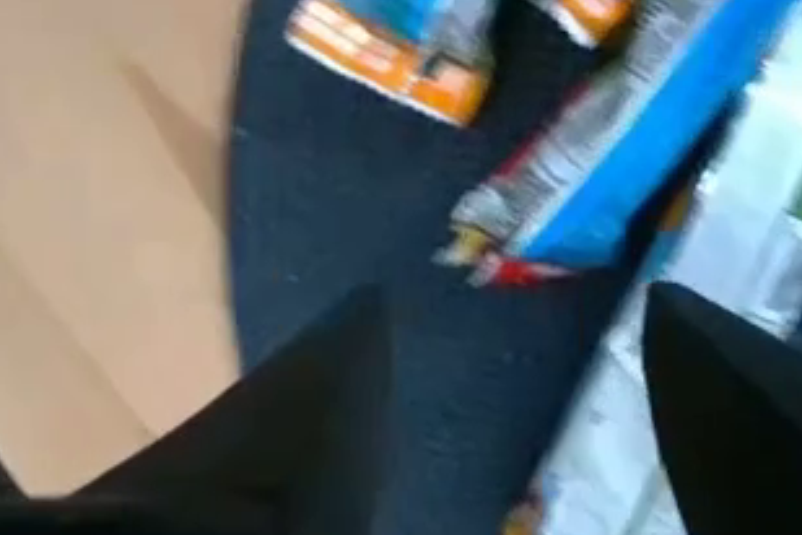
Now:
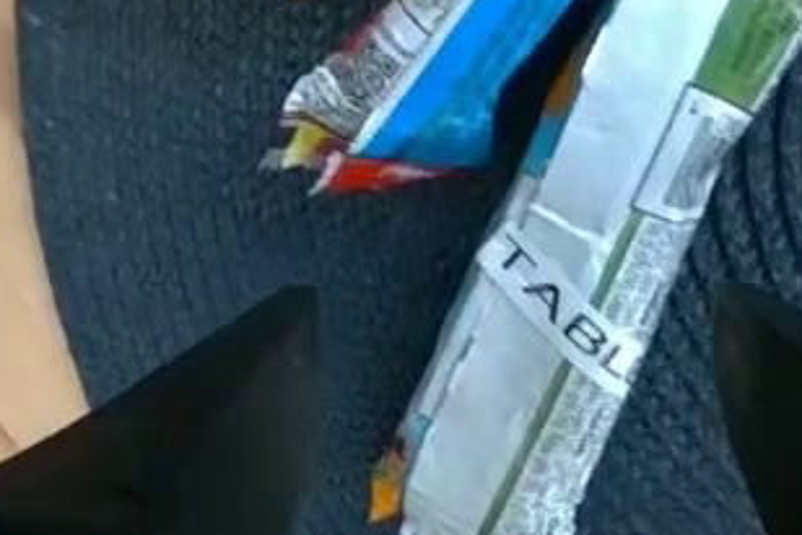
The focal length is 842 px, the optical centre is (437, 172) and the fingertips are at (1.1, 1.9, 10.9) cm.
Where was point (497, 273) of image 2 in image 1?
[620, 356]
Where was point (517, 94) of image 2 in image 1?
[643, 215]
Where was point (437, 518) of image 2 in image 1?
out of view
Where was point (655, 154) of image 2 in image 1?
[757, 266]
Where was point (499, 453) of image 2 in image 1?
[621, 509]
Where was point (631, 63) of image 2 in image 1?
[739, 193]
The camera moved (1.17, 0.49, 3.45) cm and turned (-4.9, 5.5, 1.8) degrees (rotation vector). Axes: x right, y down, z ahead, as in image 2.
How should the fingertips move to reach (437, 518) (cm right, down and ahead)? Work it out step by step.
Match in image 1: out of view, so can't triangulate
Depth ≈ 15.3 cm
Right of the camera = (x - centre x) · depth / focal length = (437 - 437) · 15.3 / 842 = 0.0 cm
Down from the camera = (y - centre y) · depth / focal length = (518 - 172) · 15.3 / 842 = 6.3 cm
From the fingertips = (right, down, depth) - fingertips = (0.0, 6.3, 15.3) - (1.1, 1.9, 10.9) = (-1.1, 4.4, 4.4) cm
Would closing now pinch that exact spot? no
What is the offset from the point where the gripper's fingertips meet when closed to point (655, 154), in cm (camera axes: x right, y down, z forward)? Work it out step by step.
Match in image 1: (757, 266)
Lens distortion: small
With the camera's turn undone = (757, 266) rotated by (4.9, -5.5, -1.8) degrees = (668, 183)
Shift in y = 183 - 154 = 29 px
Pixels from centre = 183 - 172 = 11 px
Depth = (focal length · move down - pixels from centre · move ahead) / shift = (842 · 0.49 - 11 · 3.45) / 29 = (412.58 - 37.95) / 29 = 374.63 / 29 = 12.9 cm
Right of the camera = (x - centre x) · depth / focal length = (655 - 437) · 12.9 / 842 = 3.3 cm
Down from the camera = (y - centre y) · depth / focal length = (154 - 172) · 12.9 / 842 = -0.3 cm
From the fingertips = (right, down, depth) - fingertips = (3.3, -0.3, 12.9) - (1.1, 1.9, 10.9) = (2.2, -2.2, 2.0) cm
Would closing now pinch that exact spot? no
